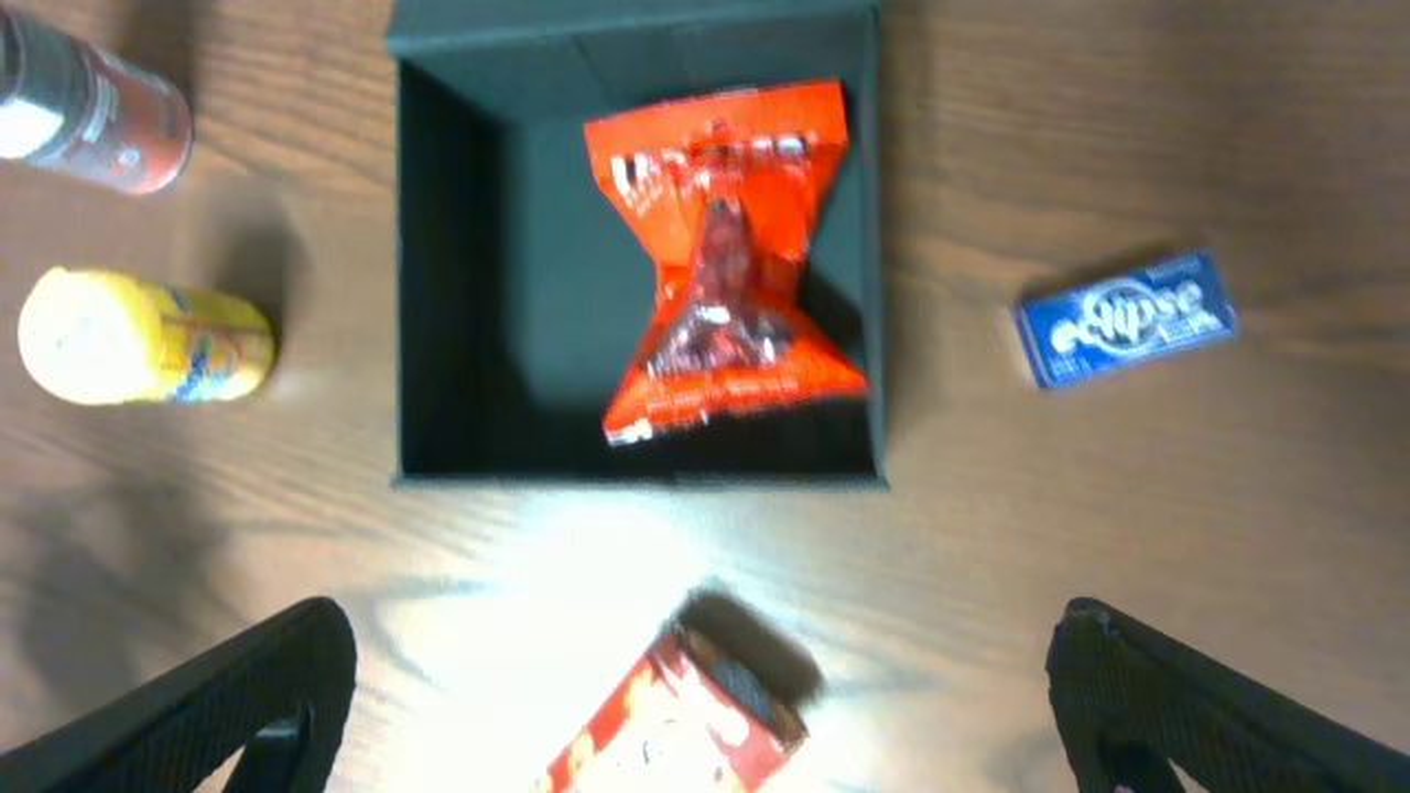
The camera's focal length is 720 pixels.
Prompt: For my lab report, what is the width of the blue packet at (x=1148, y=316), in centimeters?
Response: 3.7 centimeters.

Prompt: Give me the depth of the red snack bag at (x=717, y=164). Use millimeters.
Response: 304 millimeters.

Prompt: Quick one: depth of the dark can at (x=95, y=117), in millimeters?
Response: 348 millimeters.

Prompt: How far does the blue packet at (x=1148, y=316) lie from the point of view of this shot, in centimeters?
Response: 29.6 centimeters.

